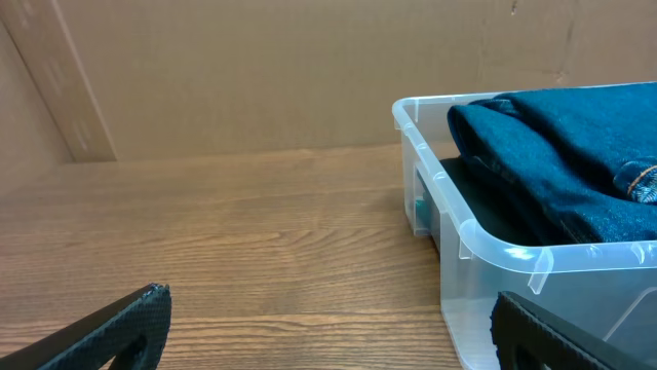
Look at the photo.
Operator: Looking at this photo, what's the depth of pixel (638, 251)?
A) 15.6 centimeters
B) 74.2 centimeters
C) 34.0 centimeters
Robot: A
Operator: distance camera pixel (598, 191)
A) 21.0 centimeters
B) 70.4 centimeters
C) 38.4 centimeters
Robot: A
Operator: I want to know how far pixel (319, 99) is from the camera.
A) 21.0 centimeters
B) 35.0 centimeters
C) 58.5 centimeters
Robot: C
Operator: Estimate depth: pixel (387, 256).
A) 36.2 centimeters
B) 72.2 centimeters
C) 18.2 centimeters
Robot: A
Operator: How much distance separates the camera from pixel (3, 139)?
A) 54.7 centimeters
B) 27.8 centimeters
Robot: A
